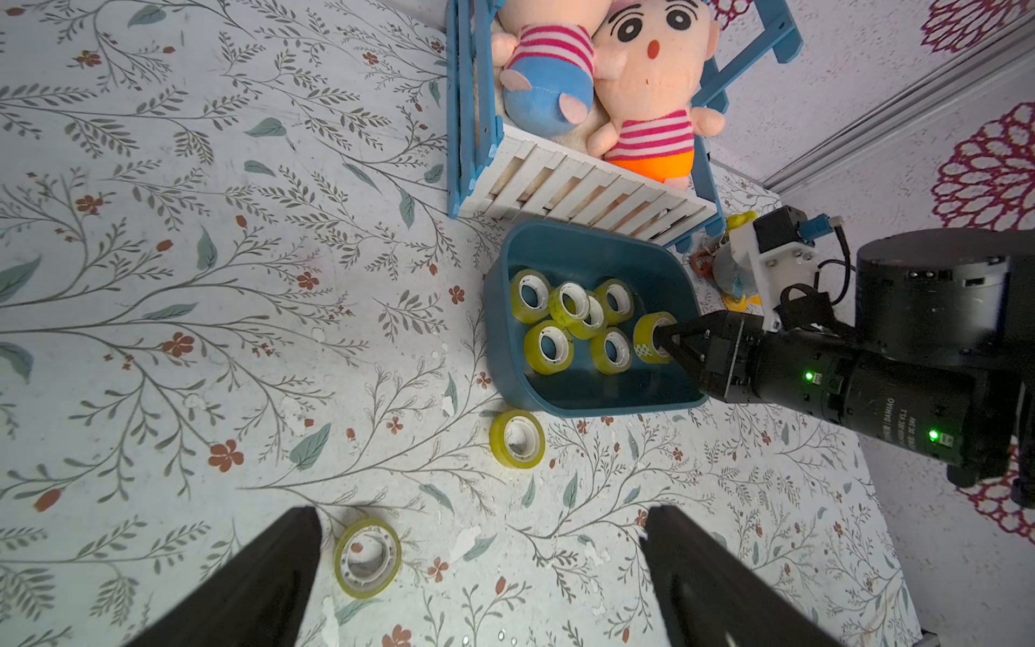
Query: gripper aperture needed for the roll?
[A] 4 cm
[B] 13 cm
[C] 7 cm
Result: A
